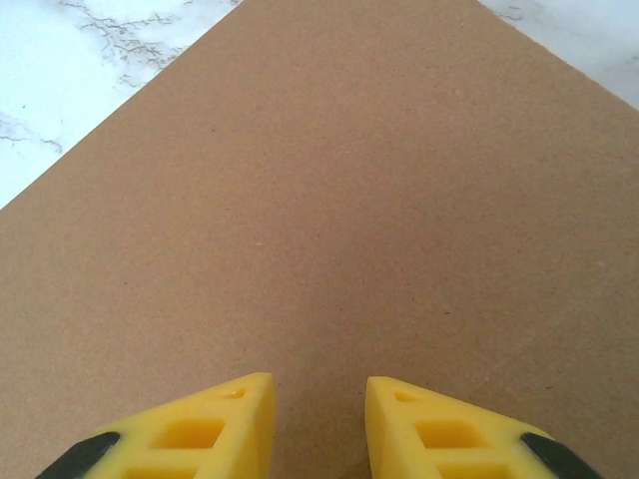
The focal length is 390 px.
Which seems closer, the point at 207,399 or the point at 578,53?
the point at 207,399

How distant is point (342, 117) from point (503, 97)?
0.053 metres

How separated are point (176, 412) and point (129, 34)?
0.790ft

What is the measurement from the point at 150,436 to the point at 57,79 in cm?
26.0

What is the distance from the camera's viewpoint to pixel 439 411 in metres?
0.071

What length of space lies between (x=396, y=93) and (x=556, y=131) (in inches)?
2.04

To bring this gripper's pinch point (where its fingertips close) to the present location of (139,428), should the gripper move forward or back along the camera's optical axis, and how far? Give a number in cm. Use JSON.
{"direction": "back", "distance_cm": 2.8}

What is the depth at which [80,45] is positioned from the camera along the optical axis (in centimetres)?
24.0

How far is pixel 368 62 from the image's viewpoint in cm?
14.0

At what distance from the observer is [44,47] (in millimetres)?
247

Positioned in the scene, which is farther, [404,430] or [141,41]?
[141,41]

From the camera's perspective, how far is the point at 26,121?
9.58 inches

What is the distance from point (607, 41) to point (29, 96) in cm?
31.9

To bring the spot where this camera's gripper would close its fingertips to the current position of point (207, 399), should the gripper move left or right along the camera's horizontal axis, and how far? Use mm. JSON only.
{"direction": "left", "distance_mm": 22}

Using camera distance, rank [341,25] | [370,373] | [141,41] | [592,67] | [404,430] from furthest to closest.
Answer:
[141,41] > [592,67] > [341,25] > [370,373] > [404,430]

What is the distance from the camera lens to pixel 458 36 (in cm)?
13.3

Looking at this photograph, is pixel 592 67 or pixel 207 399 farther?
pixel 592 67

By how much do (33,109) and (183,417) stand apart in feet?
0.849

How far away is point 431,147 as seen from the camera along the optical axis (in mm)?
131

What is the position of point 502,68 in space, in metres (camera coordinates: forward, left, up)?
(0.126, -0.060, 0.057)

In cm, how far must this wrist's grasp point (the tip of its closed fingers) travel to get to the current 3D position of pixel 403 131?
8.9

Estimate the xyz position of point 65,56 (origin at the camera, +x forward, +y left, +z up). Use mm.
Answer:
(242, 158, 116)

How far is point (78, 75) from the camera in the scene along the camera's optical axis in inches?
9.37

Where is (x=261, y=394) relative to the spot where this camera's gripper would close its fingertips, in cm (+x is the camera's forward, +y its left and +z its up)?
(-1.4, 1.2, 0.5)

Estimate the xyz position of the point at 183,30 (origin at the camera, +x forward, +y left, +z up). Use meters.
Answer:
(0.224, 0.078, 0.122)

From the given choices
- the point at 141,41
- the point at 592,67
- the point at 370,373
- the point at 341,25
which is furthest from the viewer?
the point at 141,41

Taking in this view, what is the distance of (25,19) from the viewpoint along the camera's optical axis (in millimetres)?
253
